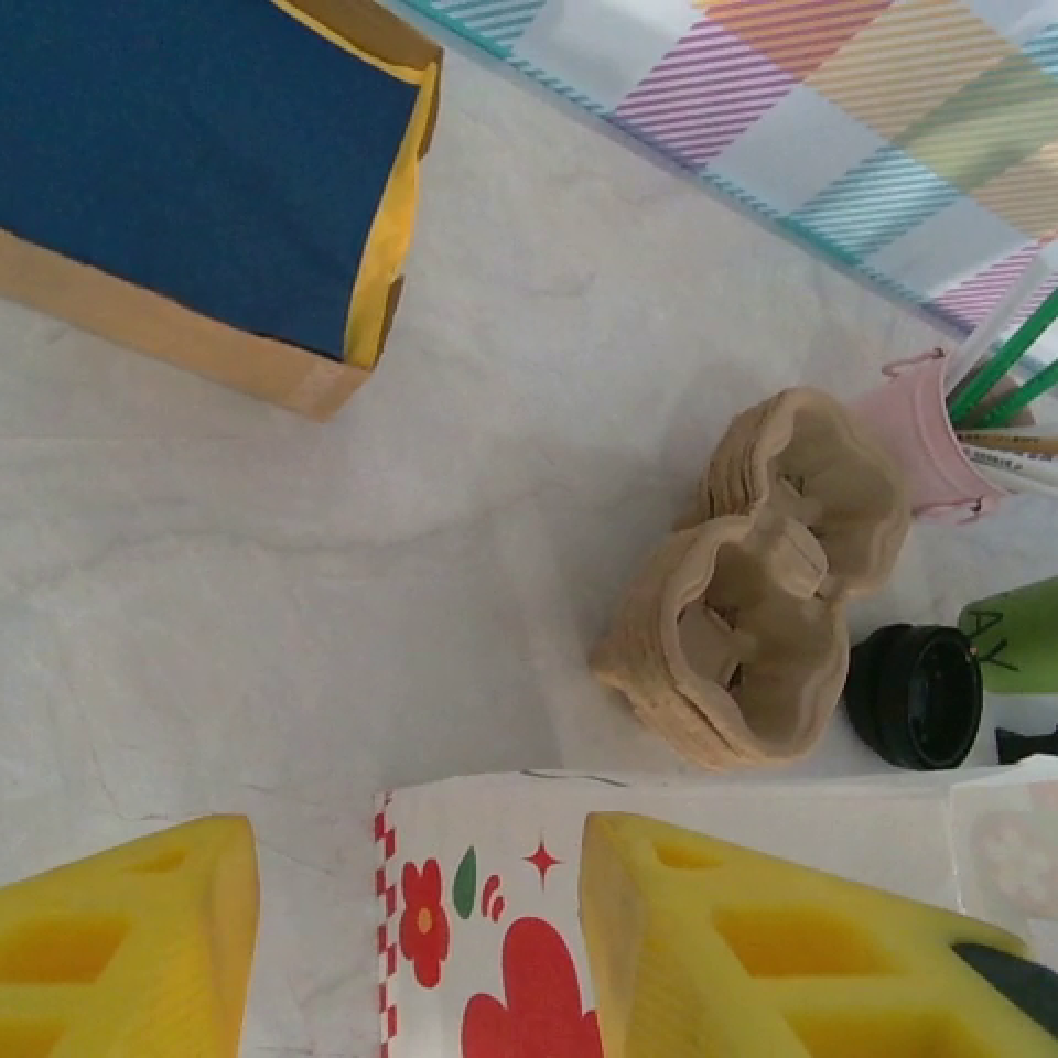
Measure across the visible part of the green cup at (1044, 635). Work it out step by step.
Real span ≈ 7.3 cm
Edges: (1043, 581), (1047, 693)
Span in the image = √((1047 − 1043)² + (693 − 581)²) = 112 px
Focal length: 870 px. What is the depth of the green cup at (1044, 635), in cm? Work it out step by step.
Distance from the camera = focal length × real span / span in the image = 870 × 7.3 / 112 = 56.7 cm
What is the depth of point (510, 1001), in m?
0.275
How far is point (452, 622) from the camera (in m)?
0.428
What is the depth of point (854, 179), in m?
0.640
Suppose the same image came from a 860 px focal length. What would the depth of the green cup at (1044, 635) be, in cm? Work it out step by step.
Distance from the camera = focal length × real span / span in the image = 860 × 7.3 / 112 = 56.1 cm
